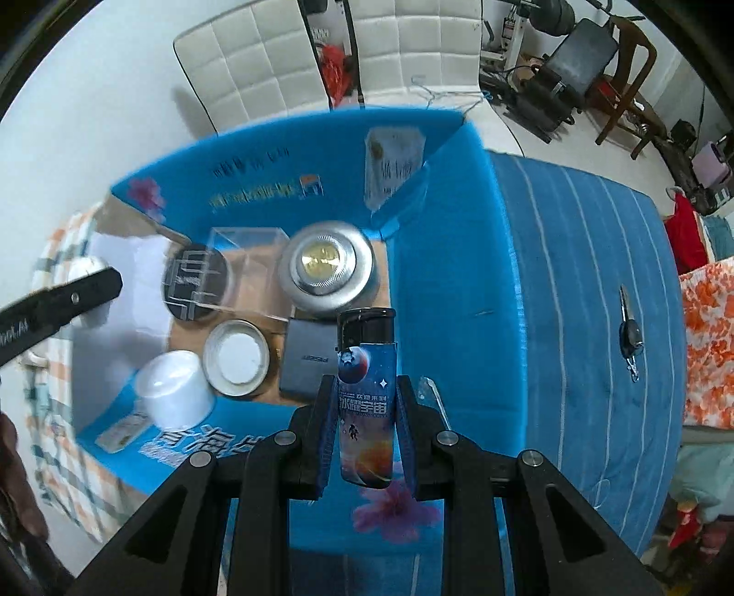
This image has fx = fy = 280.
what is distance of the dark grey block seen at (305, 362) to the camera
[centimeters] approximately 20.0 centimeters
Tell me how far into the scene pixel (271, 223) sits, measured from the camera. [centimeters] approximately 23.8 centimeters
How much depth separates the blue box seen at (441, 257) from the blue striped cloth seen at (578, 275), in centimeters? approximately 4.8 centimeters
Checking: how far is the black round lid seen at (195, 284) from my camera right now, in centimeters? approximately 22.6 centimeters
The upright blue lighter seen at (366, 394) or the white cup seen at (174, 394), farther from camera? the white cup
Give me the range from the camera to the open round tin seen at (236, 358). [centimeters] approximately 21.8 centimeters
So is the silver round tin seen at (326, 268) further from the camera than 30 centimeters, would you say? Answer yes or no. no
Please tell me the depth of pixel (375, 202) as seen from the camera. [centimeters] approximately 21.7 centimeters
